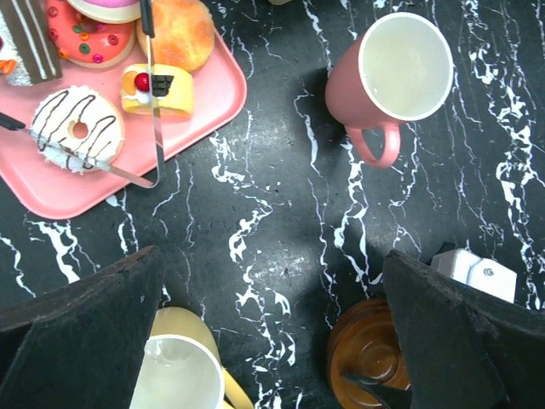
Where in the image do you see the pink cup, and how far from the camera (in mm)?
[392,72], 313 mm

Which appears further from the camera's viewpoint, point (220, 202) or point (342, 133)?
point (342, 133)

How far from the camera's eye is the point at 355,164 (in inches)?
15.11

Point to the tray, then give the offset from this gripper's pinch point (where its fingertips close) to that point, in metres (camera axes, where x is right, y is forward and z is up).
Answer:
(204, 102), offset (-0.063, 0.197, 0.114)

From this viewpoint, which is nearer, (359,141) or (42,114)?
(42,114)

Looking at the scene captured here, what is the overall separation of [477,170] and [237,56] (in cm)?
29.5

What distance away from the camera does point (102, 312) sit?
98 mm

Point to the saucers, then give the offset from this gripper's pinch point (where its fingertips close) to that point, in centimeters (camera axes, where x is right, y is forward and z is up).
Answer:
(366,349), offset (9.2, 20.6, -12.3)

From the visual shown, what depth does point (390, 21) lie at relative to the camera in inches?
10.93

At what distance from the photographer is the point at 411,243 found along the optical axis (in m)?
0.40

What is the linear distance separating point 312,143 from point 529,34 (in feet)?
0.99

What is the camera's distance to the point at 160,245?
0.34 meters

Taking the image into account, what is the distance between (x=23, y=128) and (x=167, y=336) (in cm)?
19.6

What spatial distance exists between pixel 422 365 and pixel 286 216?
26.6 centimetres

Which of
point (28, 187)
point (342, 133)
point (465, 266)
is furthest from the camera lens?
point (342, 133)

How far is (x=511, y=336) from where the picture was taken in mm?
67

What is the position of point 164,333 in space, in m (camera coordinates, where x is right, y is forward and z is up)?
(-0.074, 0.253, -0.089)

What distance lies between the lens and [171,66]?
29.5 centimetres

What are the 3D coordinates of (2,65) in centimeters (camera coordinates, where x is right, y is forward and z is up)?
(-19.8, 27.1, 10.2)

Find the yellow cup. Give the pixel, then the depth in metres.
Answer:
(179,371), 0.257 metres

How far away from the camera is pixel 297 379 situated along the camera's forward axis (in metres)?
0.38
